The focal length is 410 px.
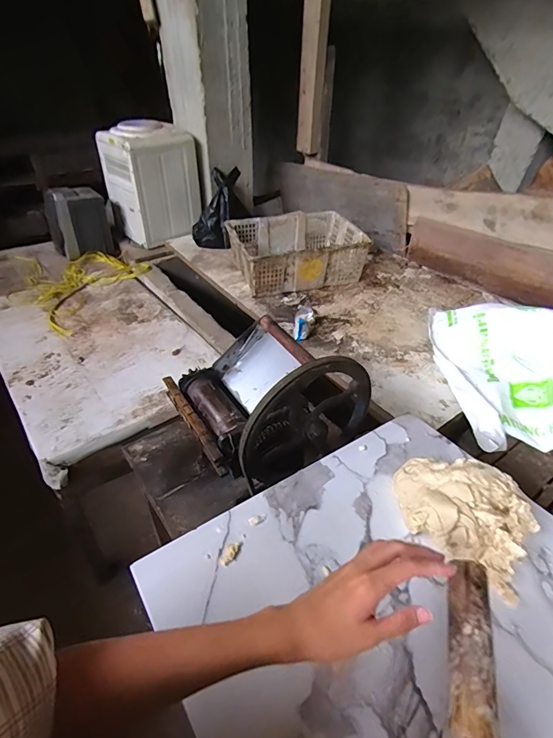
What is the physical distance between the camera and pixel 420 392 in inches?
42.15

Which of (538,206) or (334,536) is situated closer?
(334,536)

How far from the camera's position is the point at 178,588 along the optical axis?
0.481 meters

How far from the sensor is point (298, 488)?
23.10 inches

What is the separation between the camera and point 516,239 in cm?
139.4

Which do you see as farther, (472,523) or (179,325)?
(179,325)

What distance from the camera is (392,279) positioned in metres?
1.579

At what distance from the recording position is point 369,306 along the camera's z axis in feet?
4.662

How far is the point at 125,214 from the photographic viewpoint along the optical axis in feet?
6.011

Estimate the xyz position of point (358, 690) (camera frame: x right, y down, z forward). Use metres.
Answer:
(0.079, 0.312, 0.396)

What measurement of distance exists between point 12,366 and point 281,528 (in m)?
1.050

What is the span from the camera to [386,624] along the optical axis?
12.87 inches

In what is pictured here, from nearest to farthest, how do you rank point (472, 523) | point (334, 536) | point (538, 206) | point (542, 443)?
point (472, 523) < point (334, 536) < point (542, 443) < point (538, 206)

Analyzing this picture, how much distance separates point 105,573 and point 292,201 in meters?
1.859

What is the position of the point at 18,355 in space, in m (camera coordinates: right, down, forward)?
(-0.778, -0.042, 1.231)

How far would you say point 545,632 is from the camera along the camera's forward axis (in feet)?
1.430

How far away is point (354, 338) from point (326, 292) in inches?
11.88

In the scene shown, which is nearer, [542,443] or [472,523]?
[472,523]

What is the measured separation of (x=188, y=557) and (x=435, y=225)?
1.527 metres

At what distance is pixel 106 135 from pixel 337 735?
6.538ft

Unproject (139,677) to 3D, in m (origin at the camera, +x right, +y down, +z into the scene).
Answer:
(-0.102, 0.230, 0.304)

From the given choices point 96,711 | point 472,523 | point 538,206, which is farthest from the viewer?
point 538,206

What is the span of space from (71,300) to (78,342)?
1.011 feet
